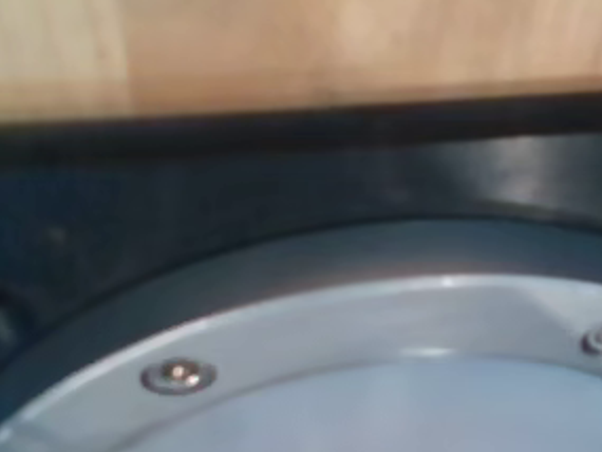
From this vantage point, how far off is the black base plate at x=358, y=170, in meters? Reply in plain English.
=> It's 0.134 m away.
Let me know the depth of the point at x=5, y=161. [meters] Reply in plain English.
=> That's 0.129 m.
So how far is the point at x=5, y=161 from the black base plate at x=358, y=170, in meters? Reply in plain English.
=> approx 0.035 m
